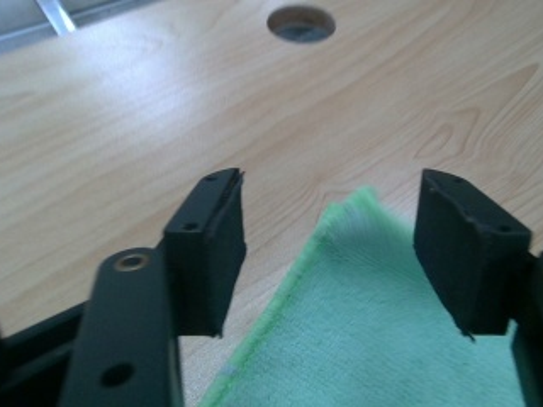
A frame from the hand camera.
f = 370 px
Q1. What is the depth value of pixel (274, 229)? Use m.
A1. Estimated at 0.169 metres.

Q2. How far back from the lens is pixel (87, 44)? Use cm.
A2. I'd estimate 25.0 centimetres.

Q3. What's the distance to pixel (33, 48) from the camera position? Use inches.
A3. Its depth is about 9.8 inches.

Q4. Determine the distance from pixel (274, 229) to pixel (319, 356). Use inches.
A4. I'd say 2.3 inches.

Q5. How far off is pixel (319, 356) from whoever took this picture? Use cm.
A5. About 13.8 centimetres.

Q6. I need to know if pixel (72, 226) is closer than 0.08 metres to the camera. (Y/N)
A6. N

